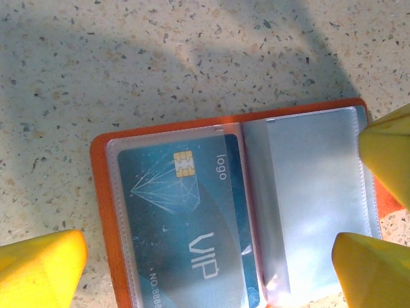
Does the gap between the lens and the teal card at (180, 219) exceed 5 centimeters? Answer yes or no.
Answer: yes
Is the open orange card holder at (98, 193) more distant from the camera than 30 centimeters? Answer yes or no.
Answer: no
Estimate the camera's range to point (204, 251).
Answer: 11.4 centimeters or so.
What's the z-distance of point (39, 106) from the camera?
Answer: Depth: 11.3 centimeters.
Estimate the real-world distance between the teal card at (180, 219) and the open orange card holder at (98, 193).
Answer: That's roughly 3.7 centimeters.
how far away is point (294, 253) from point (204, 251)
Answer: Just about 4.5 centimeters.
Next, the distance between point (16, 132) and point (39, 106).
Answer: They're about 1.6 centimeters apart.
